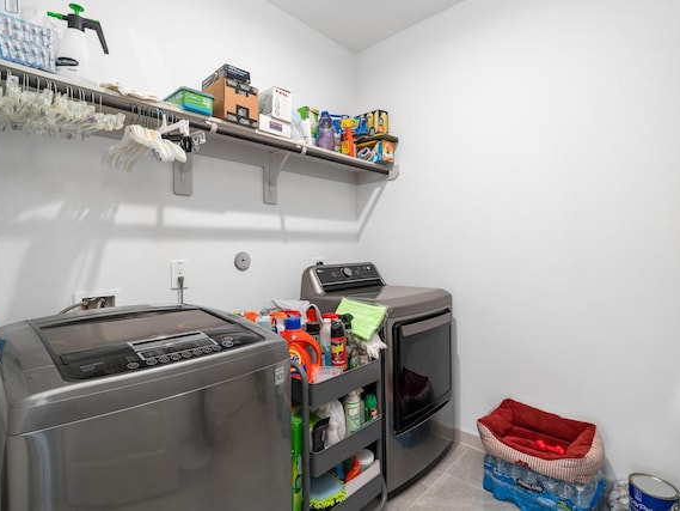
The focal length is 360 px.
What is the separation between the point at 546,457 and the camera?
1422mm

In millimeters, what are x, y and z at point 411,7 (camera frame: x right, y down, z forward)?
(414, -1425, 2042)

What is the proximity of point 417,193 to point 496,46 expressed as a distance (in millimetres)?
864

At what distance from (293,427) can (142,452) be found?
55cm

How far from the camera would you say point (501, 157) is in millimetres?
1858

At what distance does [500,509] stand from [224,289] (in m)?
1.57

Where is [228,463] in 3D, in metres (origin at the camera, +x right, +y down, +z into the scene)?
(-0.27, 0.50, 0.87)

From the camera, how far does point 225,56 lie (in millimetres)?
1786

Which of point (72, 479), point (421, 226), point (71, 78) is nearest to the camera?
point (72, 479)

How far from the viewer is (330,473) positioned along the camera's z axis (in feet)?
4.46

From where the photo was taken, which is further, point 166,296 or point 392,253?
point 392,253

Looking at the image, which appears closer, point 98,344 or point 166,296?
point 98,344

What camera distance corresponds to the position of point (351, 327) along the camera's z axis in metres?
1.46

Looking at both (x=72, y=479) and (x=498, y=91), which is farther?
(x=498, y=91)

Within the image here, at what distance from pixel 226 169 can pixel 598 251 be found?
178 cm

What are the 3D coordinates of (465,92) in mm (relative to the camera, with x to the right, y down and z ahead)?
(704, -911, 1980)

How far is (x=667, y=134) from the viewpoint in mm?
1419

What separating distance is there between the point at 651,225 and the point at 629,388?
0.71 m

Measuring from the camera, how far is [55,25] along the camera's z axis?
1156 mm

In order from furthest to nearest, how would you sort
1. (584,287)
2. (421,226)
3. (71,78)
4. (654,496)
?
(421,226)
(584,287)
(654,496)
(71,78)

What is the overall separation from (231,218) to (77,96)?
30.7 inches

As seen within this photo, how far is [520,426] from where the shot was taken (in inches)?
70.4

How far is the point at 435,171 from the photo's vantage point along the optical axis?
2105 millimetres
